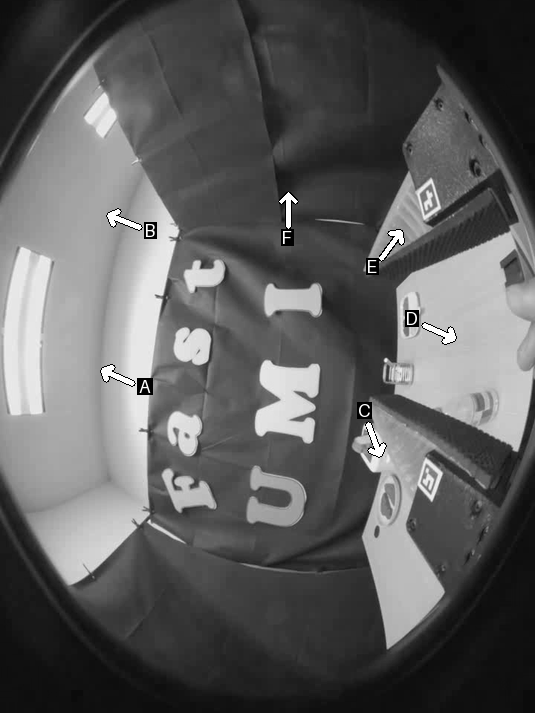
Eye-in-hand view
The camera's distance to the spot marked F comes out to 35.8 inches.
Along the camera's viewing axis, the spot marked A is 73.8 inches out.
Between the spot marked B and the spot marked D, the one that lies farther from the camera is the spot marked B.
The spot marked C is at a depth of 22.6 inches.
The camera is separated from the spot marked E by 3.6 inches.
